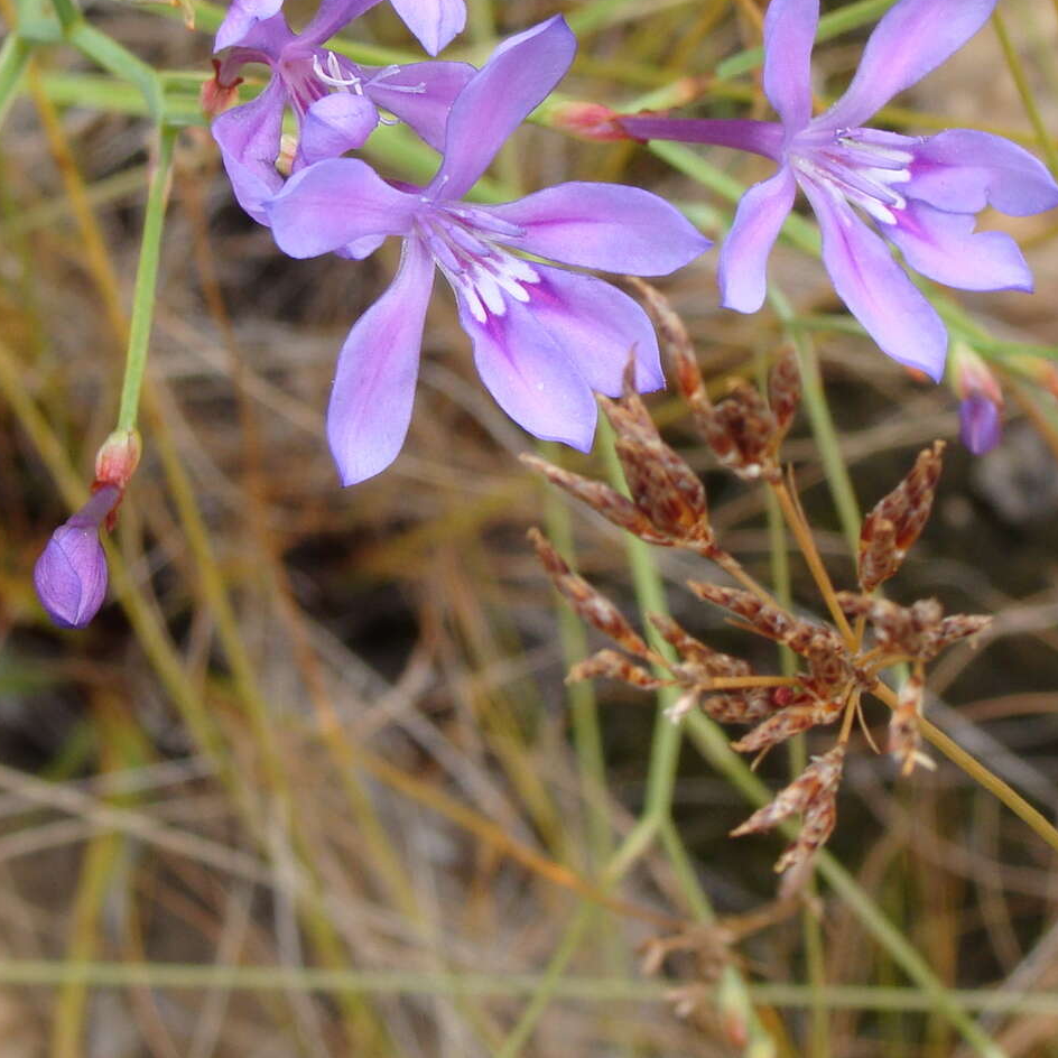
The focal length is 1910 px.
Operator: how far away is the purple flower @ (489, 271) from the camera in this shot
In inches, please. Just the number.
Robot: 4
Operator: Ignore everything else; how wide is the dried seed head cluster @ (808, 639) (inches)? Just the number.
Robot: 1
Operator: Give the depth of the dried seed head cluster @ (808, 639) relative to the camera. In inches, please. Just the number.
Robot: 4
